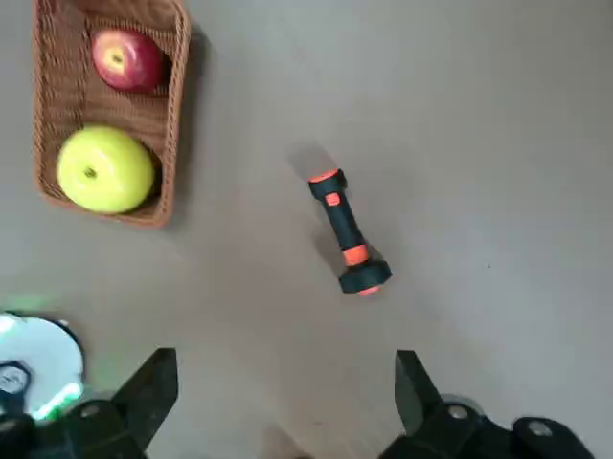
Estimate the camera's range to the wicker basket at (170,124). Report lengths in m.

0.469 m

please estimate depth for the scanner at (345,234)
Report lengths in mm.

489 mm

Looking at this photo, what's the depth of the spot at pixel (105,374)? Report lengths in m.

0.652 m

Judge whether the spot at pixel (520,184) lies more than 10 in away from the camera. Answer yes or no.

yes

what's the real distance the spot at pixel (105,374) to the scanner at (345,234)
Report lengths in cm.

50.3 cm

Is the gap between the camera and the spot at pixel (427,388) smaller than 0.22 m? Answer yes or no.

yes

